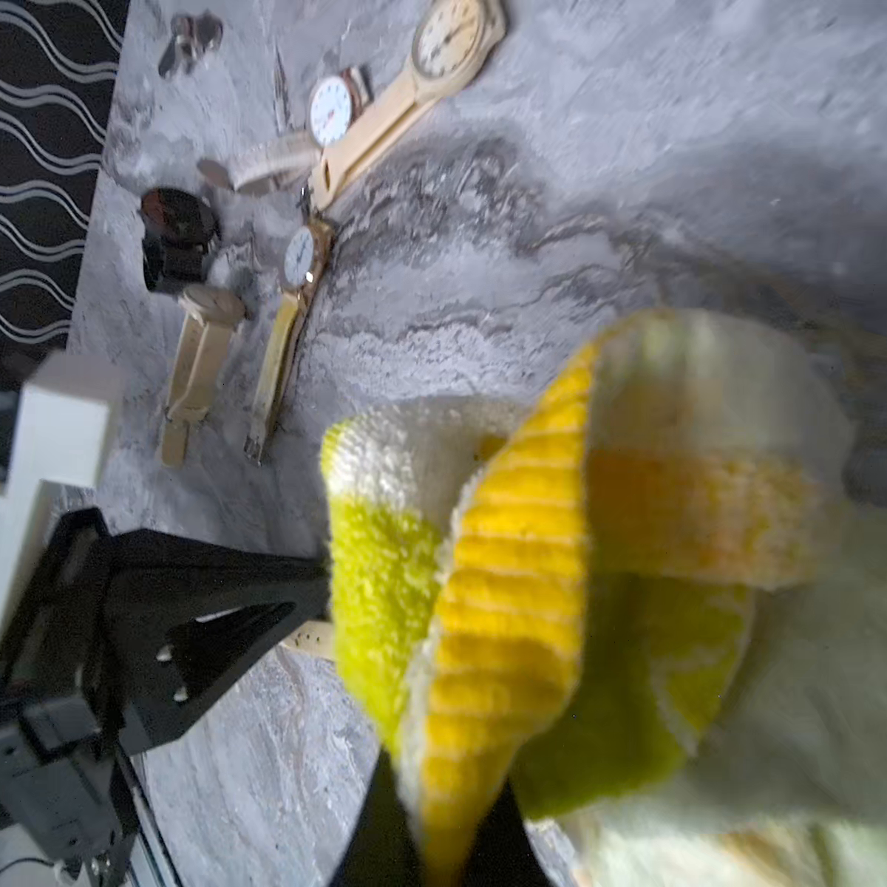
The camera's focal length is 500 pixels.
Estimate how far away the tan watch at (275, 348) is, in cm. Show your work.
True size ≈ 11.5 cm
Edges: (244, 446), (319, 218)
Apparent size = √((319 - 244)² + (446 - 218)²) = 240 px
Distance = focal length · true size / apparent size = 500 · 11.5 / 240 = 24.0 cm
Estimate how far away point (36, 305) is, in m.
0.521
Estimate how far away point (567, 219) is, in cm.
16.2
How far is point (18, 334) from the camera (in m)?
0.519
